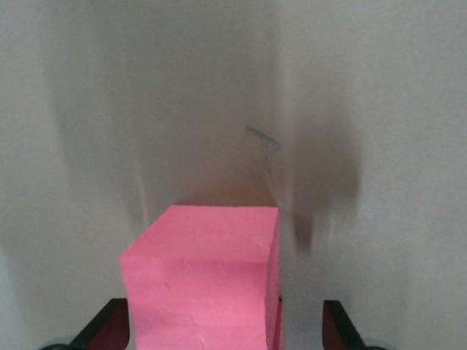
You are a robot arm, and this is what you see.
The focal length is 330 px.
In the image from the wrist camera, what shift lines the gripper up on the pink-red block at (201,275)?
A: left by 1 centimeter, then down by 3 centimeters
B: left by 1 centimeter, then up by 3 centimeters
B: left by 1 centimeter, then up by 3 centimeters
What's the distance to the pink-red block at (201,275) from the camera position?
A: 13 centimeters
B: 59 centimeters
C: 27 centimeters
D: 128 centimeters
A: 13 centimeters
